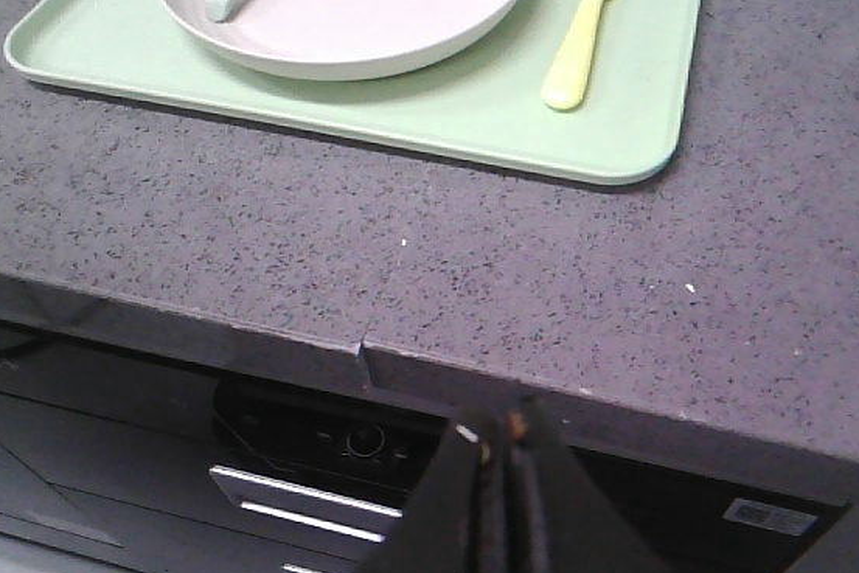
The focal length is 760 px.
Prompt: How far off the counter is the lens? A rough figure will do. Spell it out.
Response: eleven inches

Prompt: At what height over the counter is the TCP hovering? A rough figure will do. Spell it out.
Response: seven inches

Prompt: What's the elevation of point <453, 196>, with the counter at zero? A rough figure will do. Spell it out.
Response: zero inches

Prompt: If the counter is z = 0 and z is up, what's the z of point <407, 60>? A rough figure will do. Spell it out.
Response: one inch

